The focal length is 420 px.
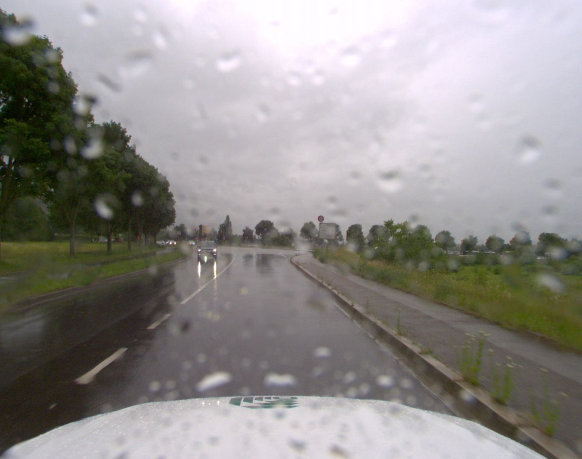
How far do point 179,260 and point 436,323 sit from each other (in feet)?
96.6

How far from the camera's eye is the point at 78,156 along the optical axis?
68.2 ft

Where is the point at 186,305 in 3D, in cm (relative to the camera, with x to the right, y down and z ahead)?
(-259, 185, 1008)

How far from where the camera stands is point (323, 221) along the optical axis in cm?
3957

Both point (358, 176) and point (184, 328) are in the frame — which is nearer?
point (184, 328)

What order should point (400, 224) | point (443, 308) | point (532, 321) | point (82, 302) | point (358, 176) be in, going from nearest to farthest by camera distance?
point (532, 321), point (443, 308), point (82, 302), point (400, 224), point (358, 176)

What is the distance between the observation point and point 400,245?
28.0 m

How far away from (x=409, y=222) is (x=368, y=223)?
1051 centimetres

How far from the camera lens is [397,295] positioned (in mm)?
10935

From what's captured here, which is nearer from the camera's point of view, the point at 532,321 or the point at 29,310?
the point at 532,321

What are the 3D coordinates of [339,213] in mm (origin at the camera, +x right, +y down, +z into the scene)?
(4444, -1451, 39342)

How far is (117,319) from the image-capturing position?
8.18 meters

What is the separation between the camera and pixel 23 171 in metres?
22.2

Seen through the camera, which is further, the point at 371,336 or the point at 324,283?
the point at 324,283

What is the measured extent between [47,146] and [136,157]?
64.8ft

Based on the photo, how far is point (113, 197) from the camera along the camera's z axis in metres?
32.4

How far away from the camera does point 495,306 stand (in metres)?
8.25

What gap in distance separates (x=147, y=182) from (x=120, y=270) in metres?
20.1

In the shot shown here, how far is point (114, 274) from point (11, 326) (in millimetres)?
7198

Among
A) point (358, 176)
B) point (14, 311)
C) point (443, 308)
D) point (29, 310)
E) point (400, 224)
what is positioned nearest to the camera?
point (443, 308)

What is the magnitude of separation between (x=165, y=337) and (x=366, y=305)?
3881 mm

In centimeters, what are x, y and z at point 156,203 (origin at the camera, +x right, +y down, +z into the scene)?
(-1520, -285, 4611)

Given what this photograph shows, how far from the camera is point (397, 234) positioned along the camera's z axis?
29.6 metres
